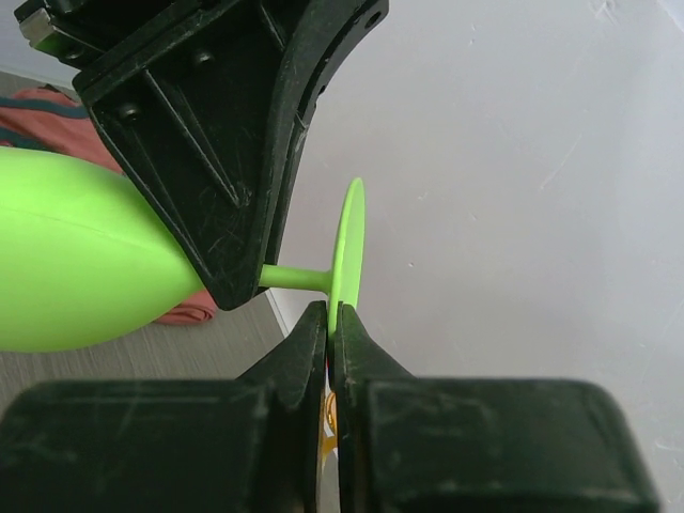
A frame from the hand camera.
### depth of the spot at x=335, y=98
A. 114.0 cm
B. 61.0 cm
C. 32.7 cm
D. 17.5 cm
B. 61.0 cm

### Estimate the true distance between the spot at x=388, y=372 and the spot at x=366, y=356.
1.0 cm

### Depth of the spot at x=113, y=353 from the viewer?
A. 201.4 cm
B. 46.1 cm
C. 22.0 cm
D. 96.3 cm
B. 46.1 cm

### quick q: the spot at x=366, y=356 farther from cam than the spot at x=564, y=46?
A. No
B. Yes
A. No

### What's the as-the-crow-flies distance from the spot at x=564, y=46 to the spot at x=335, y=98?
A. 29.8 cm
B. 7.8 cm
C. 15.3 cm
A. 29.8 cm

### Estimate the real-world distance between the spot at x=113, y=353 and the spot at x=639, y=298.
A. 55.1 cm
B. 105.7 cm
A. 55.1 cm

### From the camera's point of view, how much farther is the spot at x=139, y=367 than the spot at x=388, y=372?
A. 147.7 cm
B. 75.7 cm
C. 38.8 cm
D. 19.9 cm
C. 38.8 cm

